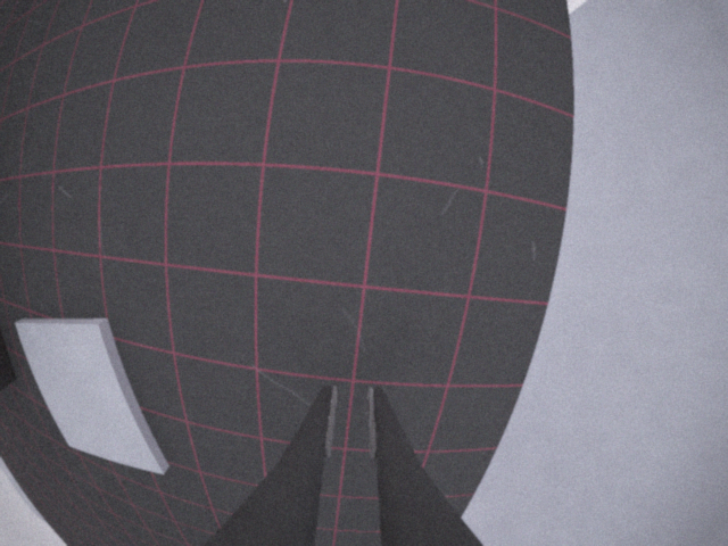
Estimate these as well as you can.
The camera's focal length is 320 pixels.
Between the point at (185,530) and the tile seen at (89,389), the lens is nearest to the tile seen at (89,389).
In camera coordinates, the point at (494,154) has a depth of 10.8 centimetres.
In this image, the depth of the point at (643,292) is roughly 27.6 centimetres.
